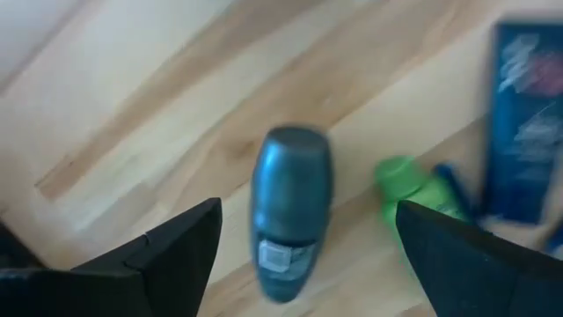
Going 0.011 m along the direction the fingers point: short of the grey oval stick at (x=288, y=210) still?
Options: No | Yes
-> Yes
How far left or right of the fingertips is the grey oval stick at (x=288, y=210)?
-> 0.008 m to the left
